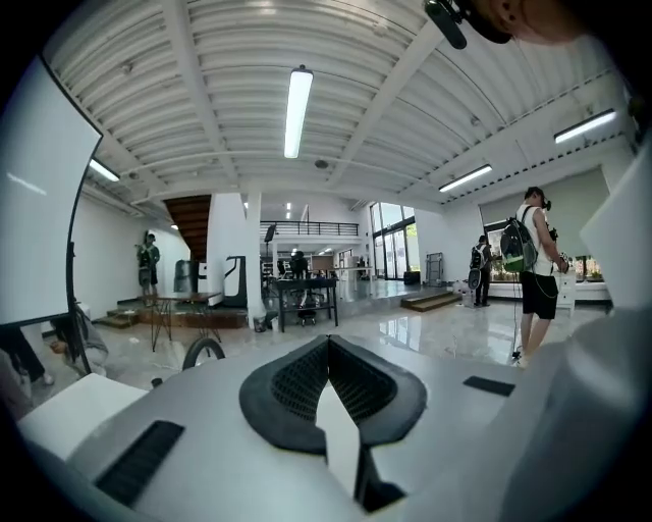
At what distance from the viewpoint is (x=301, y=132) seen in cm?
145.2

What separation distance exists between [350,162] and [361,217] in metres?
3.249

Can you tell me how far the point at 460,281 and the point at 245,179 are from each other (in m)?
6.052

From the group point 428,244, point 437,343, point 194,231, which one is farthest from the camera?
point 428,244

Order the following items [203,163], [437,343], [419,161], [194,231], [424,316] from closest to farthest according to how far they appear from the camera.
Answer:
1. [437,343]
2. [203,163]
3. [419,161]
4. [424,316]
5. [194,231]

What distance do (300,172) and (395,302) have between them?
364.9 cm

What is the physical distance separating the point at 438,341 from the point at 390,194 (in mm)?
3414

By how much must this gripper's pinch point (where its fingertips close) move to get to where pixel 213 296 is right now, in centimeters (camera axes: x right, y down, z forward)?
(-149.6, 41.9, 160.0)

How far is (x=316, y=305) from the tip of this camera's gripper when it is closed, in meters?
2.734

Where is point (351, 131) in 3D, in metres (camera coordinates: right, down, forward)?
(0.340, -1.819, 1.784)

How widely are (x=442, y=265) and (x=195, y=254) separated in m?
7.881

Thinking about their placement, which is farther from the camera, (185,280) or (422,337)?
(185,280)

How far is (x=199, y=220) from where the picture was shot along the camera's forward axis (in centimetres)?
323.1

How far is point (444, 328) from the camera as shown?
201.4cm

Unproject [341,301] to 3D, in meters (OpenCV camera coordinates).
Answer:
(0.308, 0.911, 3.315)

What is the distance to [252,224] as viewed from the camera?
270.4cm

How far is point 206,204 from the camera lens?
296.6 cm

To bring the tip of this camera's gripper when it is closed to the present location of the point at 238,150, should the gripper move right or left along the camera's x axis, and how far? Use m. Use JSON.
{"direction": "left", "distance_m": 1.423}

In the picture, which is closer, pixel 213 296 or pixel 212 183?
pixel 213 296

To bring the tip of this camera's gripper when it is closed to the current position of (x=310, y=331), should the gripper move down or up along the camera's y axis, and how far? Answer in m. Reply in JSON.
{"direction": "down", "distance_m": 1.147}

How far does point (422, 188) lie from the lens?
331.6cm

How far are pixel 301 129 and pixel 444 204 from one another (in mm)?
5013

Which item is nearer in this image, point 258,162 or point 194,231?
point 258,162

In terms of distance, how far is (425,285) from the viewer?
4825 mm

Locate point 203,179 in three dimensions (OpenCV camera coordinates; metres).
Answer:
(-2.473, -1.592, 2.362)

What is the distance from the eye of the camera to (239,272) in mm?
2863

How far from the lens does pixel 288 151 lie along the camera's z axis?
1.758 metres
